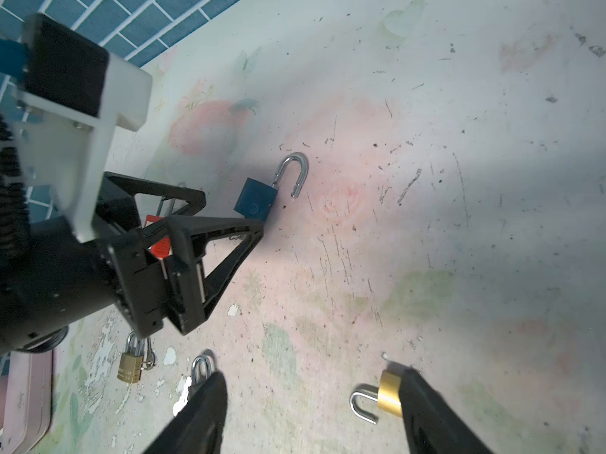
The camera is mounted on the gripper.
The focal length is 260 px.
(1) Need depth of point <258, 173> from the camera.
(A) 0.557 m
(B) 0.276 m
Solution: B
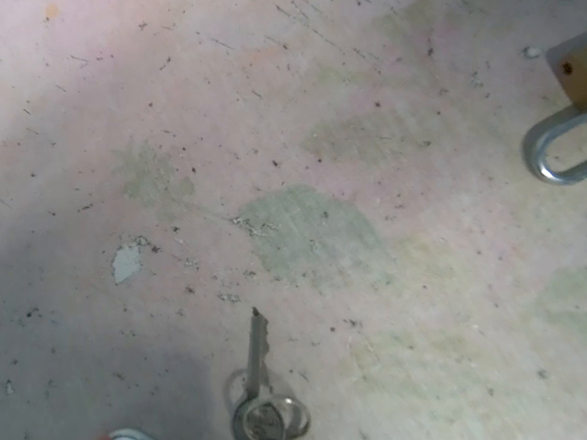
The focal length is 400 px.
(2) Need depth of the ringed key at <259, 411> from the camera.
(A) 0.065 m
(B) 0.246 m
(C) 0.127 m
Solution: C
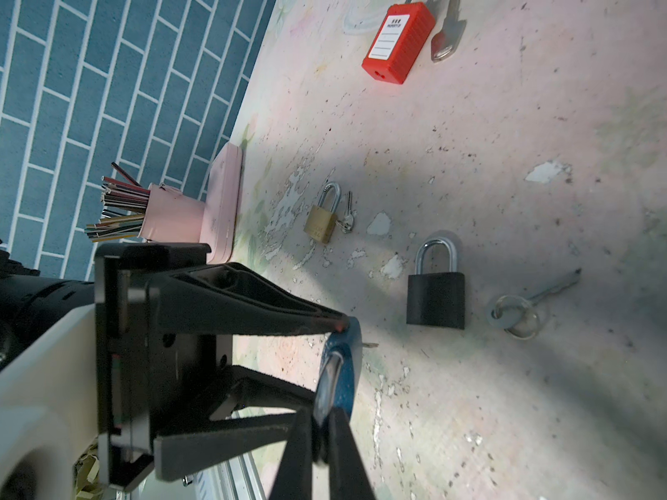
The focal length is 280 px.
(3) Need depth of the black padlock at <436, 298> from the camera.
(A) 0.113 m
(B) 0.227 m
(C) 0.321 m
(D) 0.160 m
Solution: D
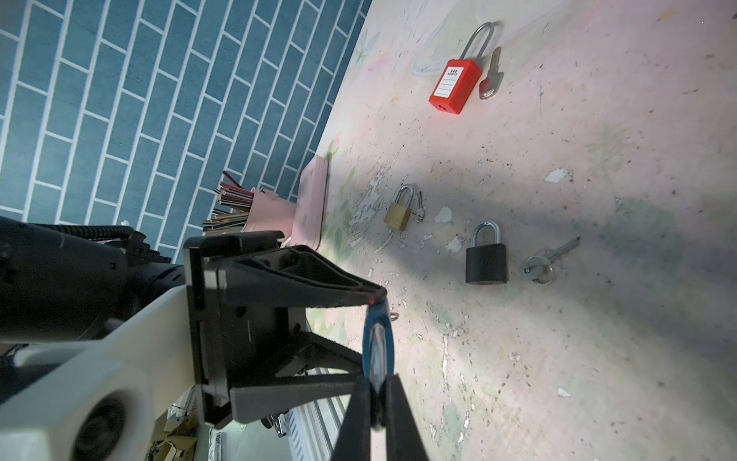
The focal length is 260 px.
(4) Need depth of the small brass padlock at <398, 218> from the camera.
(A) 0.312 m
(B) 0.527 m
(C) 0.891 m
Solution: A
